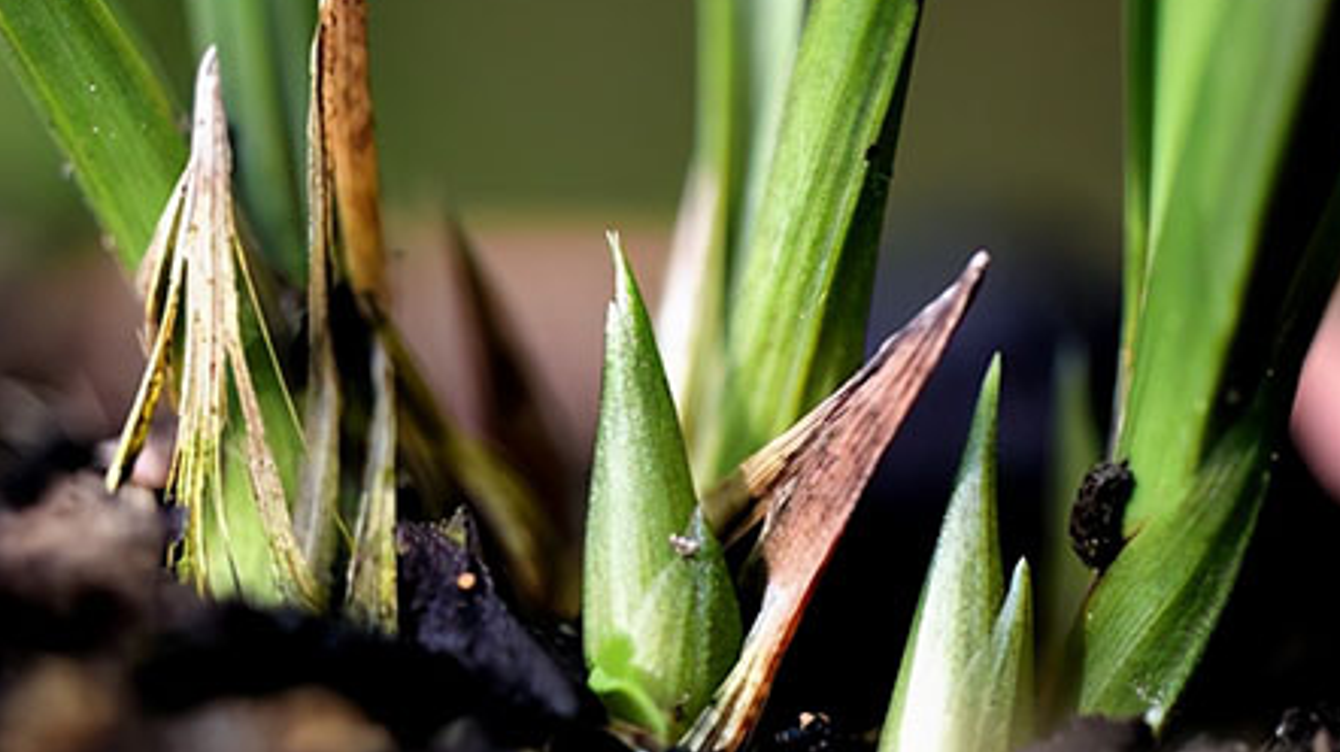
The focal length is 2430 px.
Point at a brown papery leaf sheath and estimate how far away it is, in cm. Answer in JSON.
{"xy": [817, 501], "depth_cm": 14.6}
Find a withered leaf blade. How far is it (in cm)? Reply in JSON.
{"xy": [207, 365], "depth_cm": 14.3}
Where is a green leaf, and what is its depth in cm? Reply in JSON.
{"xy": [650, 541], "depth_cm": 14.6}
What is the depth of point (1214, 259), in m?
0.14
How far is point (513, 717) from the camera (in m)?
0.14
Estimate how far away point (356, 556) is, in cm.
14.7
